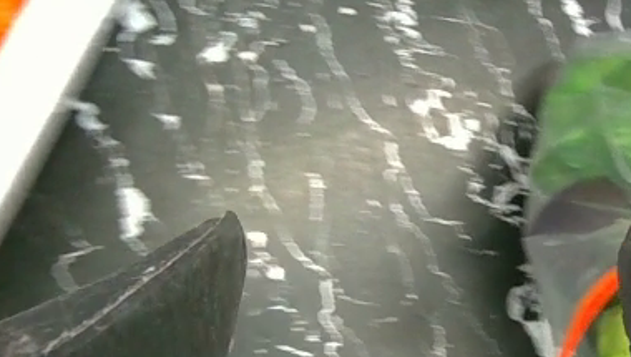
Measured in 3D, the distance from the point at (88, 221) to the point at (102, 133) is 4.8 centimeters.
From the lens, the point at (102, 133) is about 41.6 centimeters away.
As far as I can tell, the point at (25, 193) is 40.9 centimeters from the camera.
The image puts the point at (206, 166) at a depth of 42.0 centimeters.
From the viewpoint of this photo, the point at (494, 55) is 44.4 centimeters away.
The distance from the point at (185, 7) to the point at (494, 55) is 18.9 centimeters.
